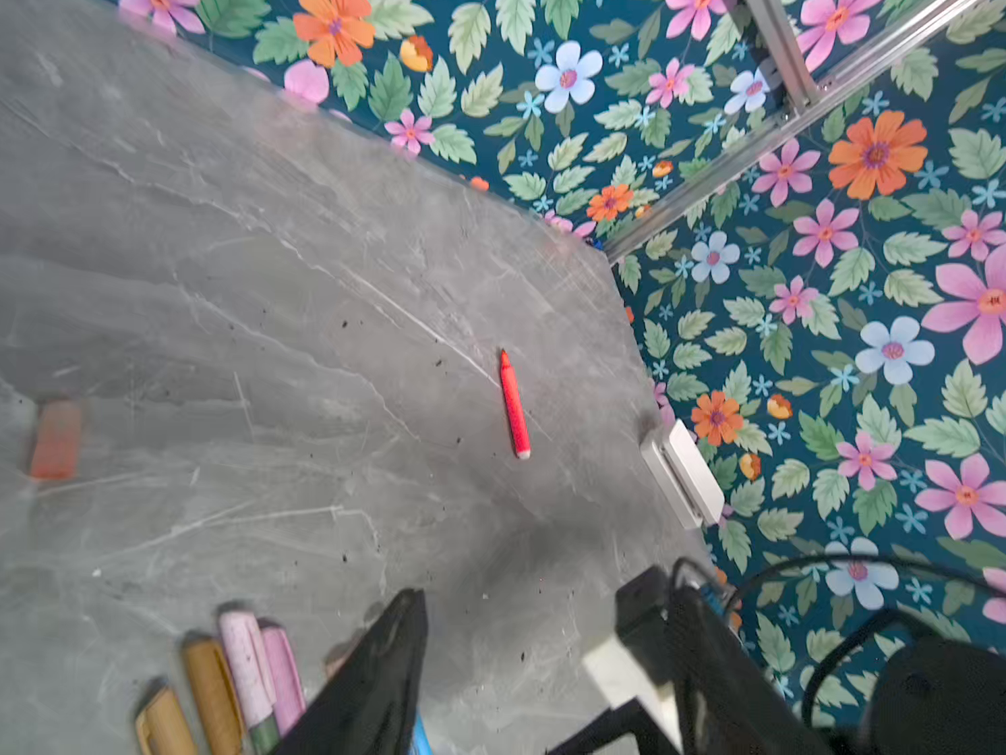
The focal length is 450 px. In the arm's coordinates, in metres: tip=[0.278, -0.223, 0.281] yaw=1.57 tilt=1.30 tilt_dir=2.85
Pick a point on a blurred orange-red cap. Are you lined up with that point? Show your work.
Blurred orange-red cap: at (56, 440)
Where the gripper would land if lowered straight down: (187, 713)
Gap right in the image ≈ -0.108 m
Gap up in the image ≈ 0.104 m
Image right, in the arm's axes = (cos(yaw), sin(yaw)) = (cos(1.57), sin(1.57)) = (0.001, 1.000)
Image up, in the arm's axes = (-sin(yaw), cos(yaw)) = (-1.000, 0.001)
Move = gap right · image right + gap up · image up = -0.108 · (0.001, 1.000) + 0.104 · (-1.000, 0.001) = (-0.104, -0.108) m
New position = tip + move = (0.278, -0.223) + (-0.104, -0.108) = (0.174, -0.331) m
Length of the move = √((-0.104)² + (-0.108)²) = 0.150 m
Lined up (within 0.02 m)? 0.150 ≥ 0.02, so no
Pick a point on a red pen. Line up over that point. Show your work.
Red pen: at (514, 405)
Where the gripper would land if lowered straight down: (187, 713)
Gap right in the image ≈ 0.193 m
Gap up in the image ≈ 0.267 m
Image right, in the arm's axes = (cos(yaw), sin(yaw)) = (cos(1.57), sin(1.57)) = (0.001, 1.000)
Image up, in the arm's axes = (-sin(yaw), cos(yaw)) = (-1.000, 0.001)
Move = gap right · image right + gap up · image up = 0.193 · (0.001, 1.000) + 0.267 · (-1.000, 0.001) = (-0.267, 0.193) m
New position = tip + move = (0.278, -0.223) + (-0.267, 0.193) = (0.011, -0.030) m
Length of the move = √((-0.267)² + 0.193²) = 0.329 m
Lined up before the move (within 0.02 m)? 0.329 ≥ 0.02, so no
